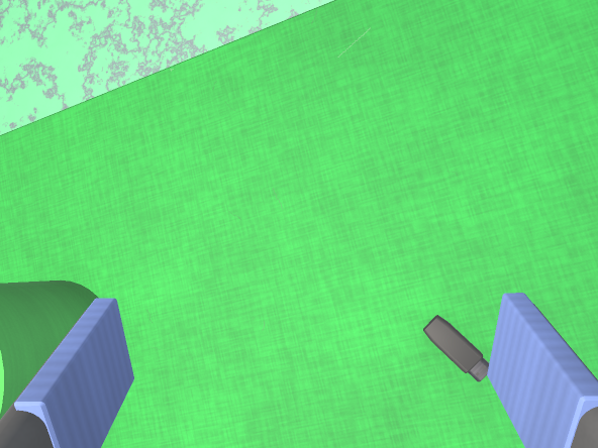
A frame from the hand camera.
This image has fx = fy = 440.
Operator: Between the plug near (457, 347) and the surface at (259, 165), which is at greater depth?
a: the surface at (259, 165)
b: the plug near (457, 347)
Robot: a: the surface at (259, 165)
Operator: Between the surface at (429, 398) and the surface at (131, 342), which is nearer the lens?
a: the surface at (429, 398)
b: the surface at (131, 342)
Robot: a: the surface at (429, 398)
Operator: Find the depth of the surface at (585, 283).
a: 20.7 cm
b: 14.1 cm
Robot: a: 20.7 cm
